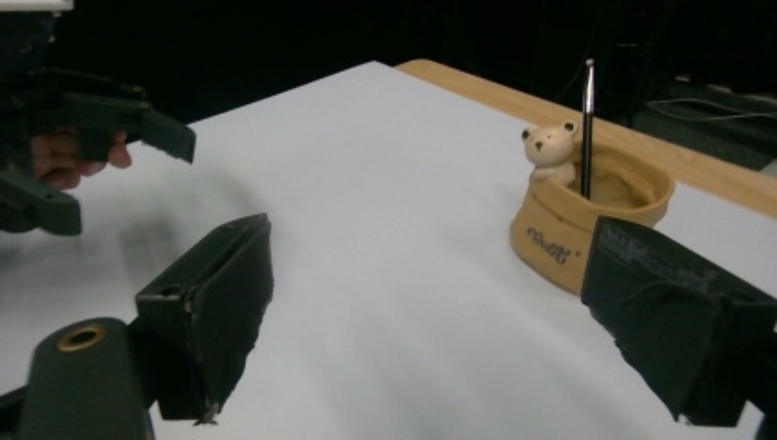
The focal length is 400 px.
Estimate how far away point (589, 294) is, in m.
0.093
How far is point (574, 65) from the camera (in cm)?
139.3
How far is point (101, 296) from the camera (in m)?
0.300
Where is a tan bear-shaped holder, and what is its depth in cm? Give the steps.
Position in the image: (633, 187)
Endpoints: (526, 261), (638, 160)
Size in pixels = sqrt((638 - 526)^2 + (261 - 160)^2) = 151 px
Real size ≈ 9.5 cm
Depth = focal length * real size / size in pixels = 400 * 9.5 / 151 = 25.2 cm
